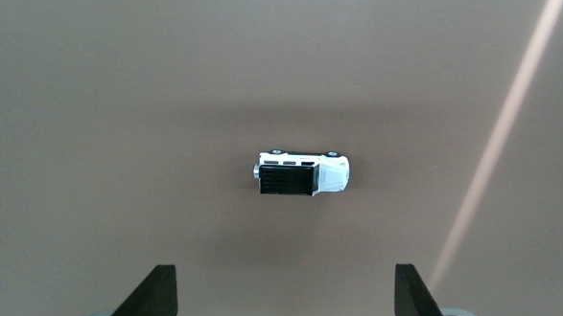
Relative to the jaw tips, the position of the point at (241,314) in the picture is lower.
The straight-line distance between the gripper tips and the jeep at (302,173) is 32.6 centimetres.
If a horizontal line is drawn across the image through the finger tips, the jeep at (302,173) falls above it.
